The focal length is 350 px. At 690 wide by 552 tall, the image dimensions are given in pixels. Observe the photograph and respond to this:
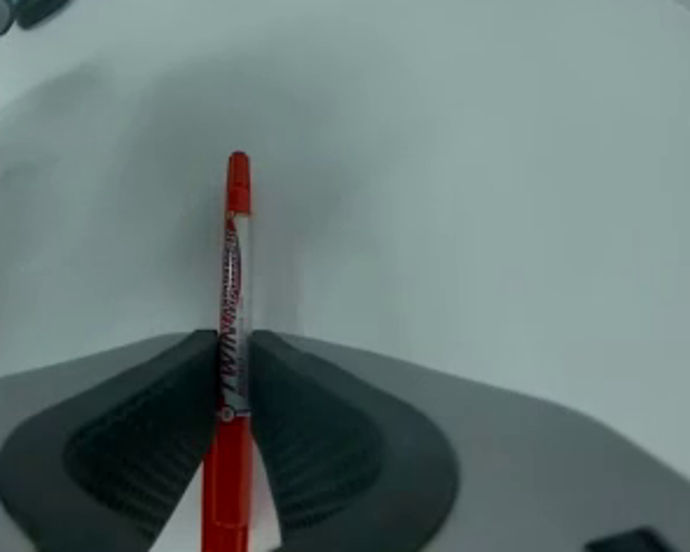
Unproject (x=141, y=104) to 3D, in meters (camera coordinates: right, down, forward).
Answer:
(-0.108, -0.089, 0.153)

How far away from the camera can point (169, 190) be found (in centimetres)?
14.3

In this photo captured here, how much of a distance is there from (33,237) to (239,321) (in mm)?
115

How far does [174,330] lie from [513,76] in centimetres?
21.1

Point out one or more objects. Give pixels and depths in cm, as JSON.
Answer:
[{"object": "red pen", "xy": [232, 326], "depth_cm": 12.1}]

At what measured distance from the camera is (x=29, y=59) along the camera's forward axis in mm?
155

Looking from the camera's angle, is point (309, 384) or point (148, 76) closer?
point (309, 384)

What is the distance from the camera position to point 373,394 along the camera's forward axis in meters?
0.083

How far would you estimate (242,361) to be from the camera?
0.119 metres

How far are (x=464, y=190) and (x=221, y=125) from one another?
11.7cm

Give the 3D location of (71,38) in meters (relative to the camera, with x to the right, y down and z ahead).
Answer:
(-0.193, -0.163, 0.162)

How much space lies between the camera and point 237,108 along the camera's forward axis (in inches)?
6.17

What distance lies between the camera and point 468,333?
141 mm

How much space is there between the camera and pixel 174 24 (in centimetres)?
17.1

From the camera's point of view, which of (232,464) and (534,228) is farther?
(534,228)

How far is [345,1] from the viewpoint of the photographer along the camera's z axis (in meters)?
0.186

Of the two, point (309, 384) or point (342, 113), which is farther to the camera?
point (342, 113)

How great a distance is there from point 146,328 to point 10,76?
0.741ft
